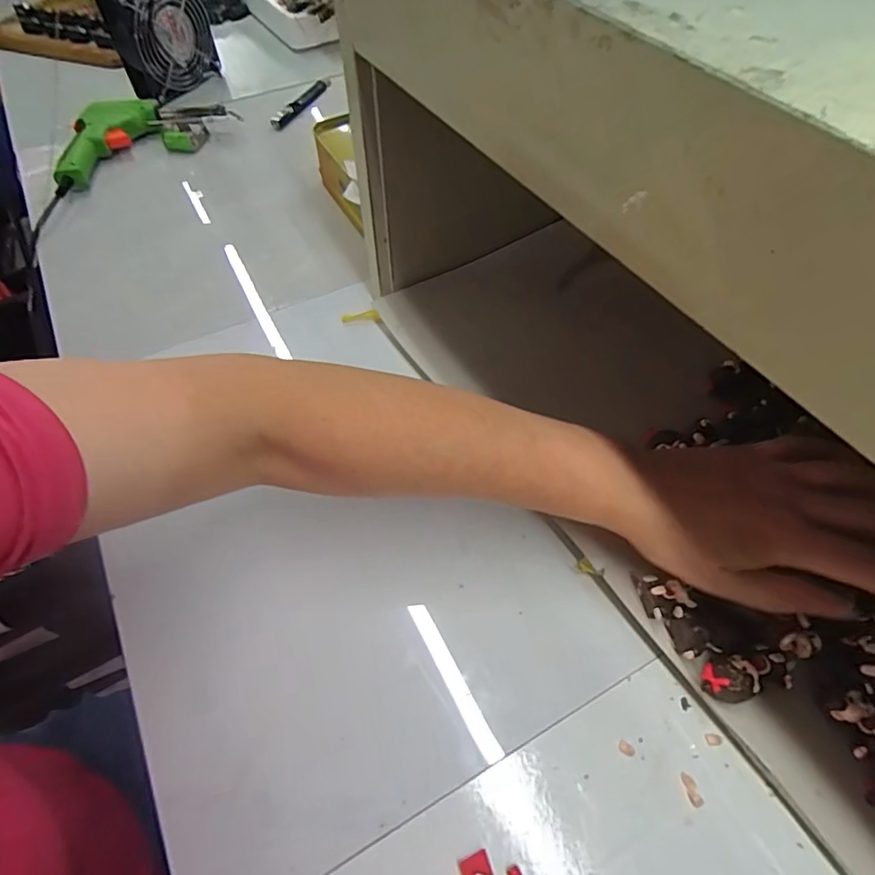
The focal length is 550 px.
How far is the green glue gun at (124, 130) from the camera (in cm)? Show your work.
Edges: (52, 178), (238, 114)
Actual span ≈ 23.8 cm
Span in the image = √((238 − 52)² + (178 − 114)²) = 197 px
Depth = focal length × actual span / span in the image = 550 × 23.8 / 197 = 66.4 cm
